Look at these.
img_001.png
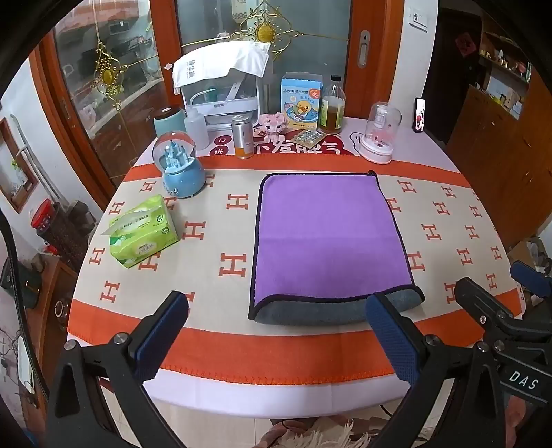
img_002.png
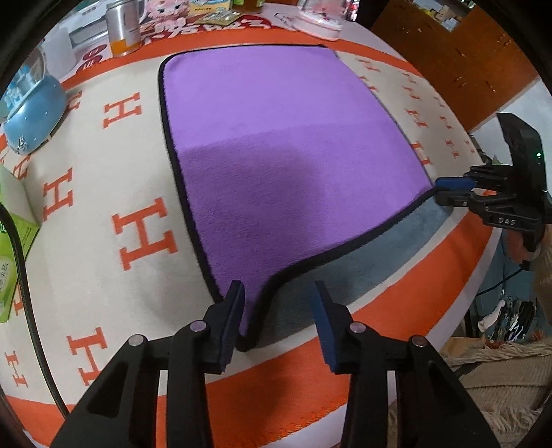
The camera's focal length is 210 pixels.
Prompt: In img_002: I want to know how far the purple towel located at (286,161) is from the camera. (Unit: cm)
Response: 17.3

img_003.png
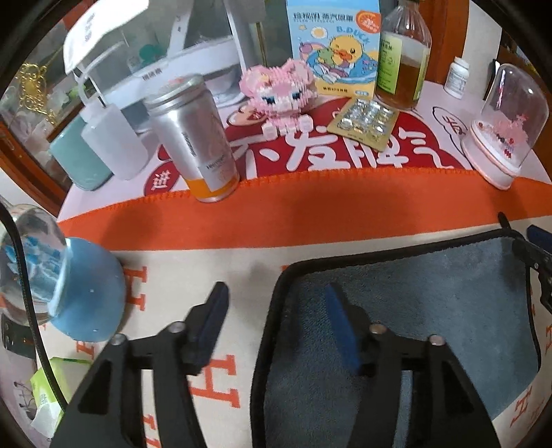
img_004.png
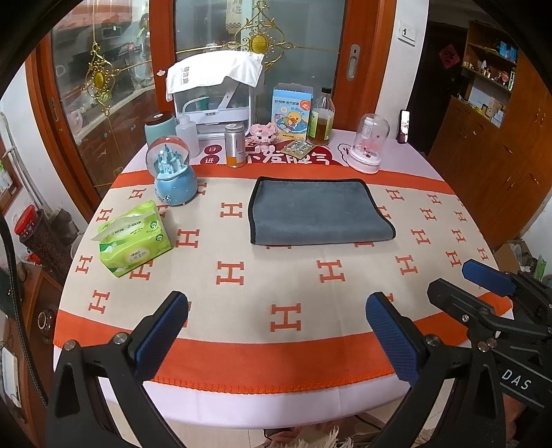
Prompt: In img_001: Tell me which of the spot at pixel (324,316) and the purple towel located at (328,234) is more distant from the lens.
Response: purple towel located at (328,234)

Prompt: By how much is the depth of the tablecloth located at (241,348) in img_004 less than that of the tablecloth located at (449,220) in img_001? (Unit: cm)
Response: 13.8

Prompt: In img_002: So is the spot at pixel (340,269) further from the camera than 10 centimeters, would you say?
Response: Yes

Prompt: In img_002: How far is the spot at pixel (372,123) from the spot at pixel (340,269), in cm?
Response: 19.6

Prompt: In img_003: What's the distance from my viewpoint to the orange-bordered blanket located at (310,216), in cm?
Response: 17.7

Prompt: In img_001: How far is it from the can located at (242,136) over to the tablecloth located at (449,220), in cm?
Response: 57.2

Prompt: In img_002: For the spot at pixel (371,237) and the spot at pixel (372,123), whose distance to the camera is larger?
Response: spot at pixel (372,123)

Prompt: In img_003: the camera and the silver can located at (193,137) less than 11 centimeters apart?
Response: No

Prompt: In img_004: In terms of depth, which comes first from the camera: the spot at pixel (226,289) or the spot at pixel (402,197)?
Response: spot at pixel (226,289)

